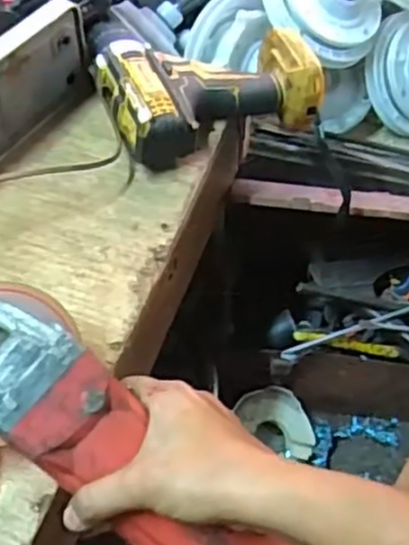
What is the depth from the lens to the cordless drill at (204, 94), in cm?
65.8
